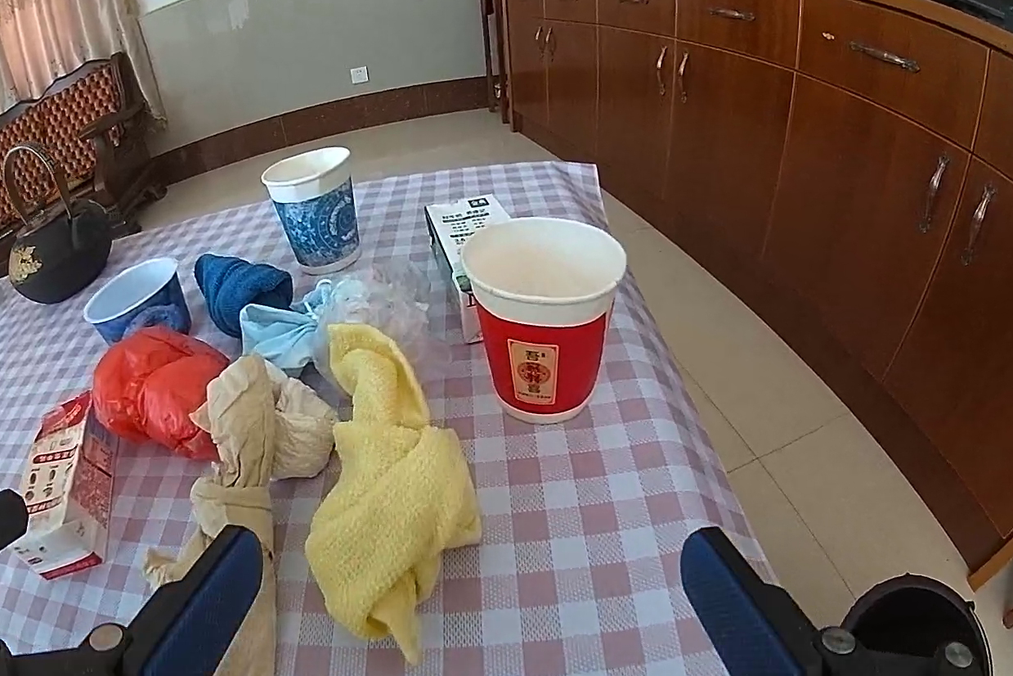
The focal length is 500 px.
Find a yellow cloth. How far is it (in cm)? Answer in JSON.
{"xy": [401, 484], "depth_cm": 15.8}
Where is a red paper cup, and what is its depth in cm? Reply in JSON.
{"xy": [544, 320], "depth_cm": 19.0}
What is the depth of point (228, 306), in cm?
28.5
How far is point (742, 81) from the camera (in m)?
0.77
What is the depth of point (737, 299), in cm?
104.3
